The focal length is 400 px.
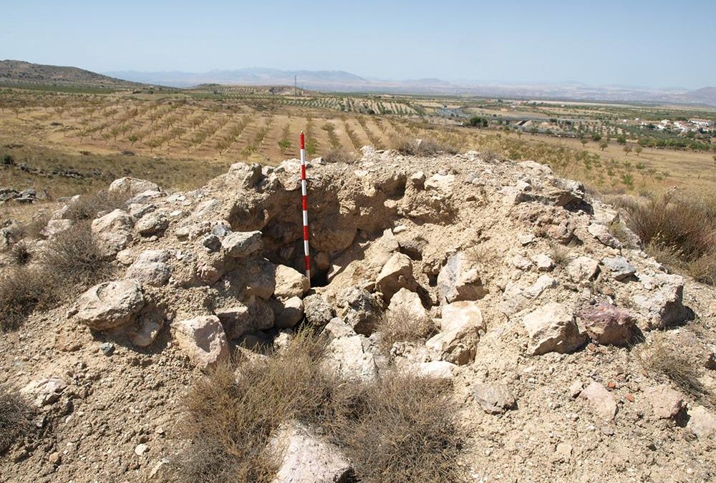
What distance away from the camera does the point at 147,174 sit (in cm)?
1955

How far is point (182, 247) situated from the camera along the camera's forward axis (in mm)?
4961

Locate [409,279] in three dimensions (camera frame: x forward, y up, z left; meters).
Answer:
(6.15, -0.58, -0.79)

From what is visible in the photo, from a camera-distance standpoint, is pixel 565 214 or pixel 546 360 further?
pixel 565 214

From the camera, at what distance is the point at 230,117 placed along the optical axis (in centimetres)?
4103

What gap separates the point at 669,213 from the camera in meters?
6.72

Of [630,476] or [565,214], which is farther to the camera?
[565,214]

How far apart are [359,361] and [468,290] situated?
77.8 inches

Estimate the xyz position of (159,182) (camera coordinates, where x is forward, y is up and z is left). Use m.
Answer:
(17.75, 2.62, 8.75)

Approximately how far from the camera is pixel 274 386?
11.7 ft

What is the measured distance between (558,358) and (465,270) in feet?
5.99

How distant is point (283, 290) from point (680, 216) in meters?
6.49

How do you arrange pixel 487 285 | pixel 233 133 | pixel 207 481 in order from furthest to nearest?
1. pixel 233 133
2. pixel 487 285
3. pixel 207 481

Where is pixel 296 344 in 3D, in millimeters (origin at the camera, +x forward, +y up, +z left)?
(4262, -1090, 647)

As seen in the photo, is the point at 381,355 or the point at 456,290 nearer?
the point at 381,355

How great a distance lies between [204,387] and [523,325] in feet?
10.6

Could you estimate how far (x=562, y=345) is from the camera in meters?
3.98

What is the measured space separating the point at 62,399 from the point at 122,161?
2164 centimetres

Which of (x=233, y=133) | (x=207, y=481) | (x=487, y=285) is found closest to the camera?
(x=207, y=481)

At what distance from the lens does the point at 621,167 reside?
27672 mm

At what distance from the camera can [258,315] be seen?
16.7 feet

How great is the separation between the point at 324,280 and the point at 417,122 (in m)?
40.8

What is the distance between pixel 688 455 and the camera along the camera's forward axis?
3.26 meters
